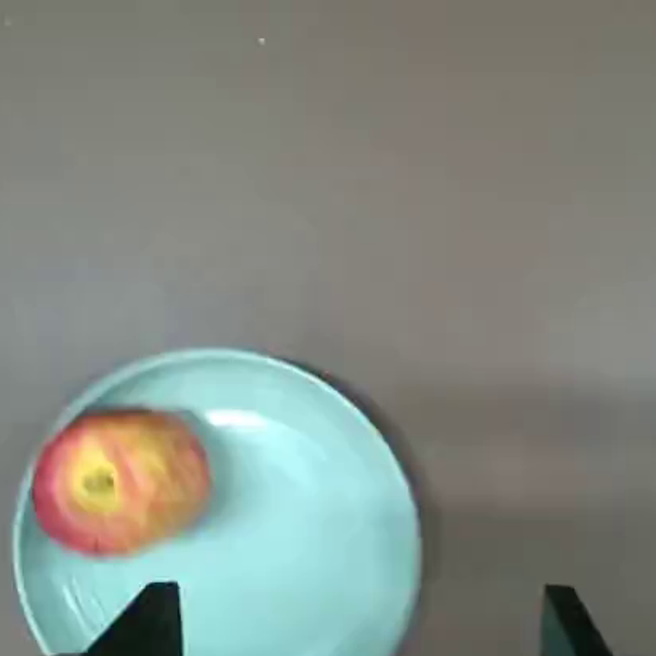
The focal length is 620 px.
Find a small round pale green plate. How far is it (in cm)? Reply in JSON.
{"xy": [296, 572], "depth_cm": 32.5}
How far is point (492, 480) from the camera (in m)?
0.336
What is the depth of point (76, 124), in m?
0.324
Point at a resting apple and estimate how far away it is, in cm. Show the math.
Location: (124, 476)
Endpoints: (121, 410), (121, 554)
Size in pixels = 554 − 410 = 144 px
Real size ≈ 6.5 cm
Depth = focal length × real size / size in pixels = 620 × 6.5 / 144 = 28.0 cm
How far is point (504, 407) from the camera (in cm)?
33.5
